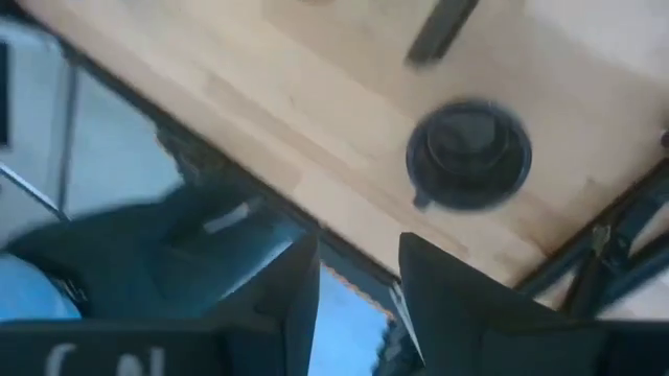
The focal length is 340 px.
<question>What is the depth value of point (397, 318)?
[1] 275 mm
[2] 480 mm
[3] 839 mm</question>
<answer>[2] 480 mm</answer>
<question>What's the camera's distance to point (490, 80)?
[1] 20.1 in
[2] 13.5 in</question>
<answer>[2] 13.5 in</answer>
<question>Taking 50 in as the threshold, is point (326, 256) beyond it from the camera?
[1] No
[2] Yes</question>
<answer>[1] No</answer>
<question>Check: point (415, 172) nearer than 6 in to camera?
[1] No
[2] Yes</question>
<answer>[1] No</answer>
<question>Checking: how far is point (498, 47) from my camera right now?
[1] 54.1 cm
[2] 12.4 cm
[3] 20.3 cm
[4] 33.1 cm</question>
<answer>[4] 33.1 cm</answer>
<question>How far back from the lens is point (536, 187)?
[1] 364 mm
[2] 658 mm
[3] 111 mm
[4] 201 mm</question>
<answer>[1] 364 mm</answer>
